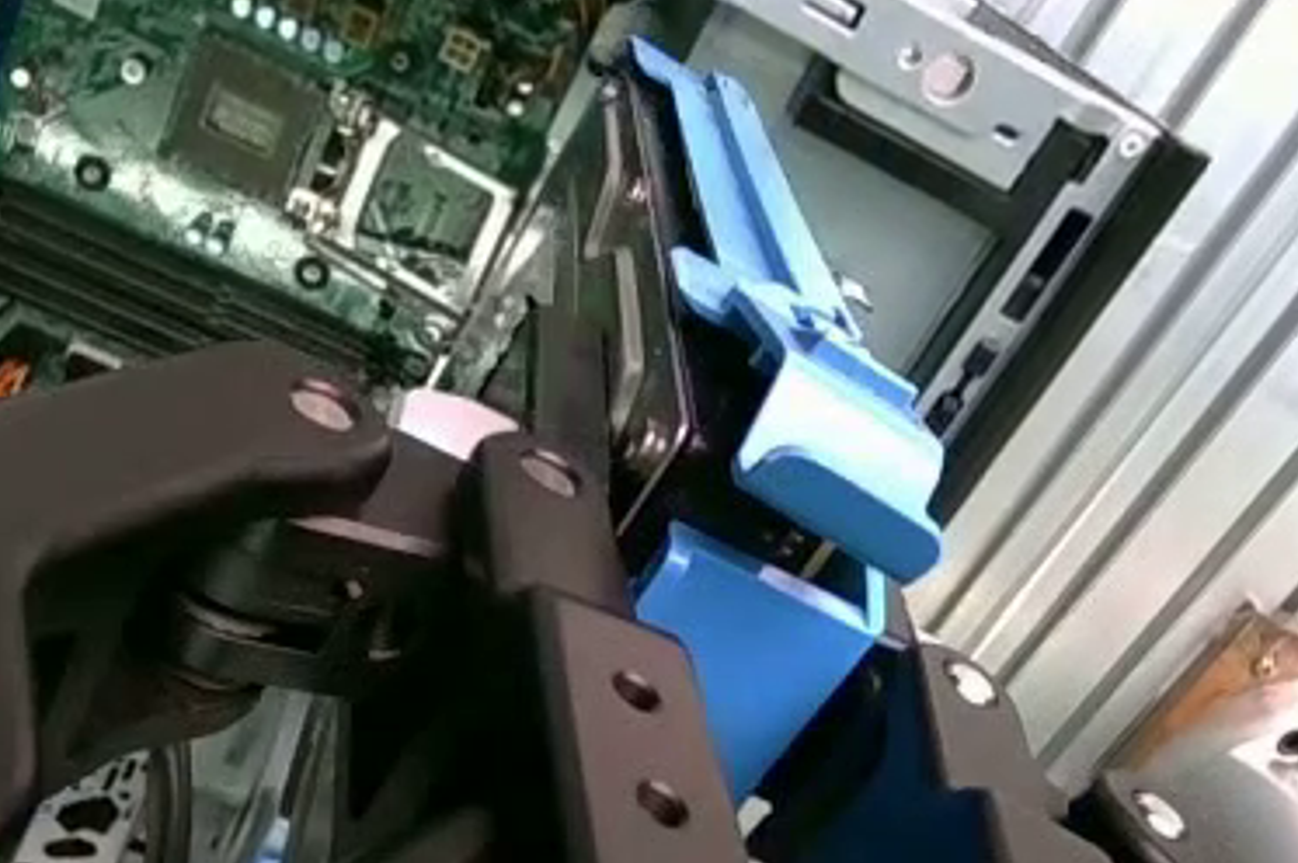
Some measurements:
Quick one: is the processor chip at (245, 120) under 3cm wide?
No.
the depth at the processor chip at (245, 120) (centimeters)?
Its depth is about 42.4cm.
